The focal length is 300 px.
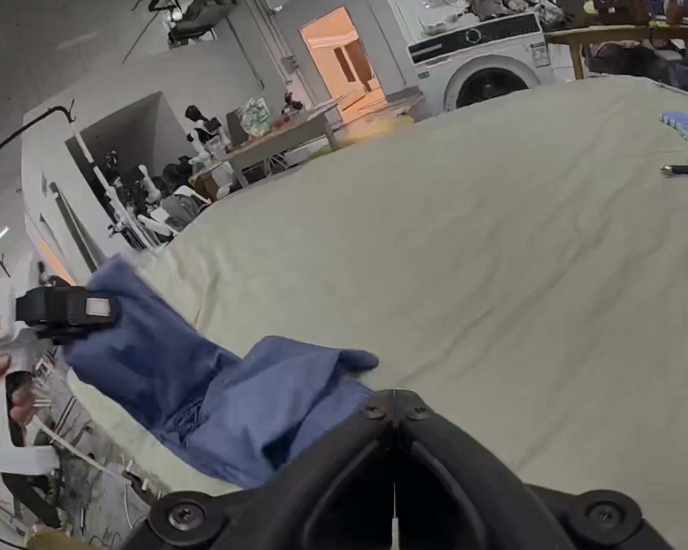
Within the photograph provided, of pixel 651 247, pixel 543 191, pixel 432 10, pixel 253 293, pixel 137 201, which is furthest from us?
pixel 432 10

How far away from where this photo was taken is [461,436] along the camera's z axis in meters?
0.07

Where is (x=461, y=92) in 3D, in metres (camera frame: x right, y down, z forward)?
(0.487, -0.802, 1.087)

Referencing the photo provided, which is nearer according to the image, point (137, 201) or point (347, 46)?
point (137, 201)

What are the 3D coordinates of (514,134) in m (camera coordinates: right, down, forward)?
(0.338, -0.285, 0.498)

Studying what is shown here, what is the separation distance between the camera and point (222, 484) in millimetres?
229

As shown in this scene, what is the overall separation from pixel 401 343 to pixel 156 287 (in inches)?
33.18

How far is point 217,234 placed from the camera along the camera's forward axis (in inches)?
36.17

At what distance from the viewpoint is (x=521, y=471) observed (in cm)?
14.0

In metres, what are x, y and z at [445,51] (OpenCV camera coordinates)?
(0.388, -0.934, 0.973)

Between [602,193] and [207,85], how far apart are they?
615.6 cm

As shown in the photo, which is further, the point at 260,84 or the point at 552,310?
the point at 260,84

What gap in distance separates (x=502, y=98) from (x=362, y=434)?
104.7 centimetres

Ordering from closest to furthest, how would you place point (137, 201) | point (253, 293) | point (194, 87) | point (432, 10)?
point (253, 293)
point (137, 201)
point (194, 87)
point (432, 10)

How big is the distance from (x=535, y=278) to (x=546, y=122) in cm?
48.2

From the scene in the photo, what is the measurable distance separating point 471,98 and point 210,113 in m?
5.06

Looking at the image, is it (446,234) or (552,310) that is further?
(446,234)

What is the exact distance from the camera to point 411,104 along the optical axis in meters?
4.52

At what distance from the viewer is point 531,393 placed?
6.82 inches

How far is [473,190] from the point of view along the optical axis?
16.02 inches

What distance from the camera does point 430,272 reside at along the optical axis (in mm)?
320

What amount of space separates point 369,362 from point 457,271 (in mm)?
131

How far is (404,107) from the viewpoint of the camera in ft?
14.77
